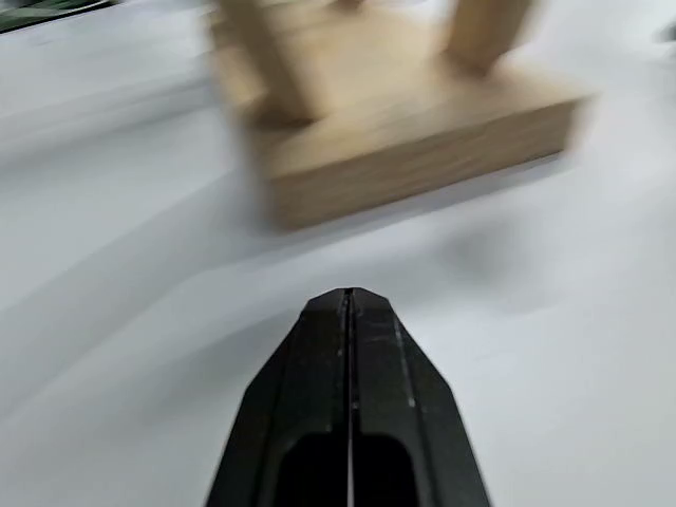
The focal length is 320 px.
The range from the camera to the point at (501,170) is 0.157 m.
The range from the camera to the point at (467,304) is 0.112 m.
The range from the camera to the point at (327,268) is 0.124 m.
